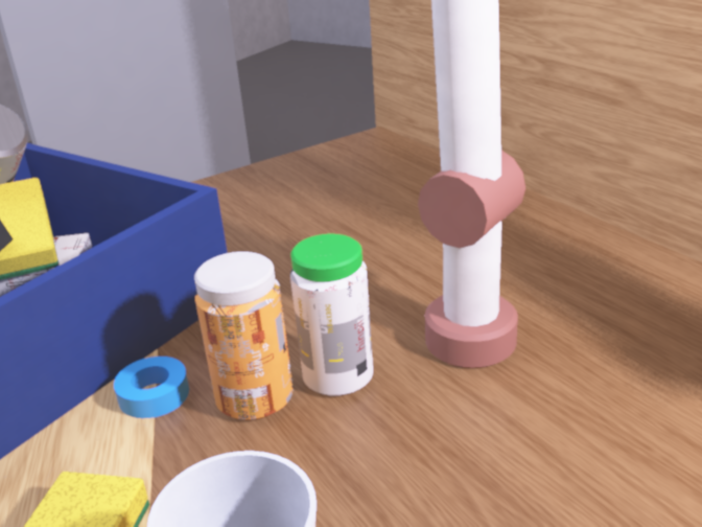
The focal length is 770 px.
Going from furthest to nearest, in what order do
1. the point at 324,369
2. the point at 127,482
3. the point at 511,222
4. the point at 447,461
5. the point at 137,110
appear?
the point at 137,110, the point at 511,222, the point at 324,369, the point at 447,461, the point at 127,482

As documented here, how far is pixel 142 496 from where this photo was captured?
0.54 metres

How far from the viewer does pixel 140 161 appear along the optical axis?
208.0 centimetres

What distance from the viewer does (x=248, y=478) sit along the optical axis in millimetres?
450

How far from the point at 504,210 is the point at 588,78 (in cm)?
31.2

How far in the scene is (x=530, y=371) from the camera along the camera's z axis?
0.66 meters

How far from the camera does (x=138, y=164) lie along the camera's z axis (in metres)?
2.08

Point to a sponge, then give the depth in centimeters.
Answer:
(21, 225), 71.5 centimeters

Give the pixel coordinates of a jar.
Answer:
(243, 335)

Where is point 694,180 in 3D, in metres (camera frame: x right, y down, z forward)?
(0.344, -0.083, 0.770)

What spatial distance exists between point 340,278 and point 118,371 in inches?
9.35

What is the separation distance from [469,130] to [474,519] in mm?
279

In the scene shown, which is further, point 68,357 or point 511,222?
point 511,222

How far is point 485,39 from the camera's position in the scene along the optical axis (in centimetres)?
54.8

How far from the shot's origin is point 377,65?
1172 mm

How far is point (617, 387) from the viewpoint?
63.2cm

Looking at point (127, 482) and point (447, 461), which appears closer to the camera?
point (127, 482)

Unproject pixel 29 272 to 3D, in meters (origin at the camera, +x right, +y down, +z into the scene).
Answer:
(-0.294, 0.008, 0.709)

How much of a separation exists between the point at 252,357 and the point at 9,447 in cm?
20.7
